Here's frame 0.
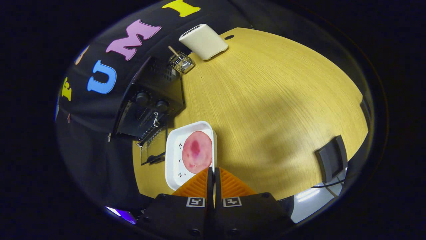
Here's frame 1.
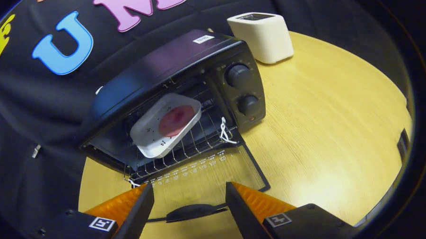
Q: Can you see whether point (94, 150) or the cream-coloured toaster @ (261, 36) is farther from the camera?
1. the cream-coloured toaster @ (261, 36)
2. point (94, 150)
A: 1
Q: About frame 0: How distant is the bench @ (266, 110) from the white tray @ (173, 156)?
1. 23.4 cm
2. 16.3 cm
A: 1
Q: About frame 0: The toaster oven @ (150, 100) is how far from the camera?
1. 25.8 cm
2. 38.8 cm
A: 1
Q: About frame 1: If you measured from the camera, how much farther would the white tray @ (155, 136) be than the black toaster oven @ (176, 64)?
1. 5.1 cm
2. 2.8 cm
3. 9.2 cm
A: 3
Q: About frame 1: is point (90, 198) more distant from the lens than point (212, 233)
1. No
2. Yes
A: 2
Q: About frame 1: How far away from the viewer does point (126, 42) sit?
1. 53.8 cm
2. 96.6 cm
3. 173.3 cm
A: 1
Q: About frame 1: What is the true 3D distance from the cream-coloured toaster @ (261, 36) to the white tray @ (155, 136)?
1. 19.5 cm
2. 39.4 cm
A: 2
